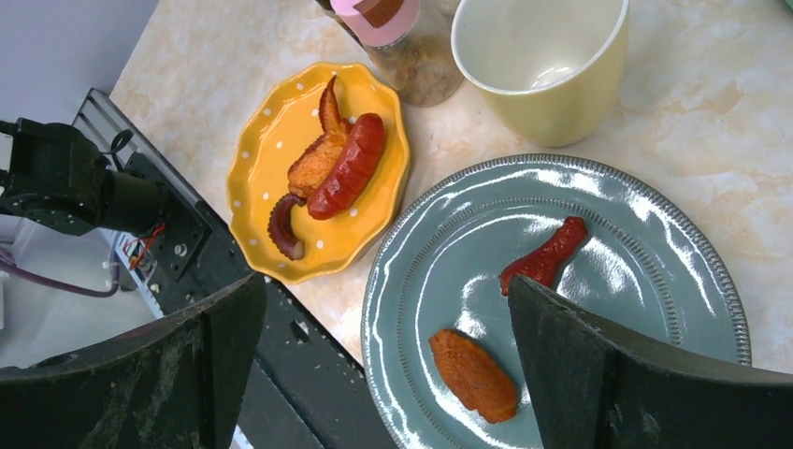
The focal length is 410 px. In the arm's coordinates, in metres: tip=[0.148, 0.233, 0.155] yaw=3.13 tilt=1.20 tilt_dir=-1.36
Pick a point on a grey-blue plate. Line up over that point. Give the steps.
Grey-blue plate: at (645, 276)
Going straight down, the gripper lands at: (489, 308)
Offset right in the image ~ 0.092 m
Offset up in the image ~ 0.015 m
Image right, in the arm's axes = (cos(yaw), sin(yaw)) = (cos(3.13), sin(3.13)) = (-1.000, 0.012)
Image up, in the arm's axes = (-sin(yaw), cos(yaw)) = (-0.012, -1.000)
Move = offset right * image right + offset up * image up = 0.092 * (-1.000, 0.012) + 0.015 * (-0.012, -1.000) = (-0.092, -0.014) m
Target = tip + move = (0.148, 0.233) + (-0.092, -0.014) = (0.056, 0.219) m
Length of the move = sqrt((-0.092)**2 + (-0.014)**2) = 0.093 m
Lined up before the move (within 0.02 m)? 0.093 >= 0.02, so no
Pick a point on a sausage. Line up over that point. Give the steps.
Sausage: at (334, 196)
Going straight down, the gripper lands at: (489, 308)
Offset right in the image ~ -0.108 m
Offset up in the image ~ 0.087 m
Image right, in the arm's axes = (cos(yaw), sin(yaw)) = (cos(3.13), sin(3.13)) = (-1.000, 0.012)
Image up, in the arm's axes = (-sin(yaw), cos(yaw)) = (-0.012, -1.000)
Move = offset right * image right + offset up * image up = -0.108 * (-1.000, 0.012) + 0.087 * (-0.012, -1.000) = (0.107, -0.088) m
Target = tip + move = (0.148, 0.233) + (0.107, -0.088) = (0.255, 0.145) m
Length of the move = sqrt(0.107**2 + (-0.088)**2) = 0.139 m
Lined up before the move (within 0.02 m)? 0.139 >= 0.02, so no
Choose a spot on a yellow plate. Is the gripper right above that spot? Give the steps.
Yellow plate: at (281, 130)
Going straight down, the gripper lands at: (489, 308)
Offset right in the image ~ -0.189 m
Offset up in the image ~ 0.174 m
Image right, in the arm's axes = (cos(yaw), sin(yaw)) = (cos(3.13), sin(3.13)) = (-1.000, 0.012)
Image up, in the arm's axes = (-sin(yaw), cos(yaw)) = (-0.012, -1.000)
Move = offset right * image right + offset up * image up = -0.189 * (-1.000, 0.012) + 0.174 * (-0.012, -1.000) = (0.187, -0.176) m
Target = tip + move = (0.148, 0.233) + (0.187, -0.176) = (0.335, 0.057) m
Length of the move = sqrt(0.187**2 + (-0.176)**2) = 0.257 m
Lined up (within 0.02 m)? 0.257 >= 0.02, so no
